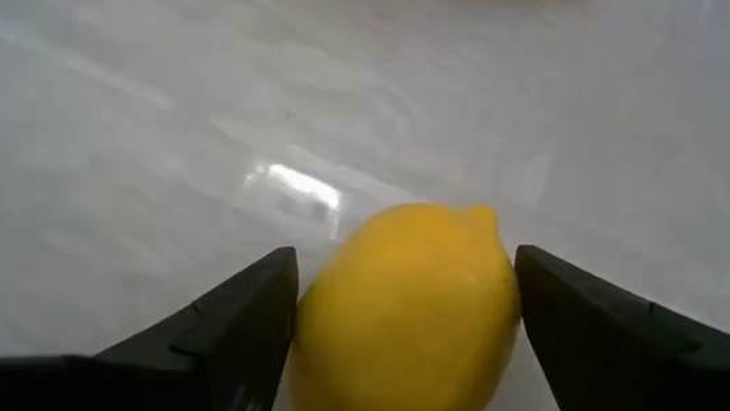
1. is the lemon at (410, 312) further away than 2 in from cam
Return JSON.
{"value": true}
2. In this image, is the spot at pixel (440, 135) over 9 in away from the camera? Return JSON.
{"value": false}
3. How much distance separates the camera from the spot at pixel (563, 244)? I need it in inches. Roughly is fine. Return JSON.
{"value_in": 5}
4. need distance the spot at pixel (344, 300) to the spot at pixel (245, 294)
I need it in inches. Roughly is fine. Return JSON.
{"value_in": 1}
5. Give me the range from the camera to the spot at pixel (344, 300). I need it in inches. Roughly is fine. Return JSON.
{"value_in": 4}
